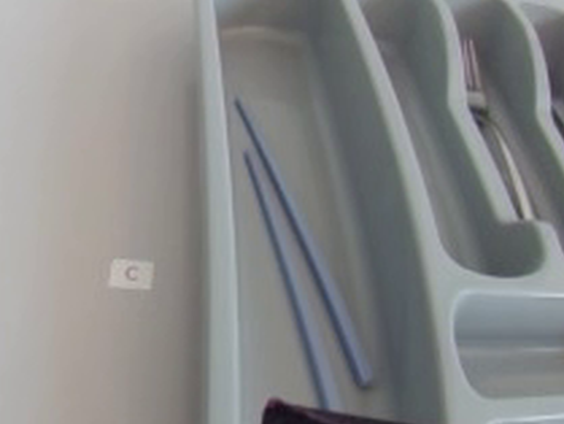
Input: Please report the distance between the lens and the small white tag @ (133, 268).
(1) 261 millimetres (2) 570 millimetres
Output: 1
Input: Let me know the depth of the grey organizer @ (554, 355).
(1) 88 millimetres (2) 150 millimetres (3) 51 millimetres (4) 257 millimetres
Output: 4
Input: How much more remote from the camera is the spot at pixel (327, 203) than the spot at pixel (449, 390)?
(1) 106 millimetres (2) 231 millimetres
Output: 1
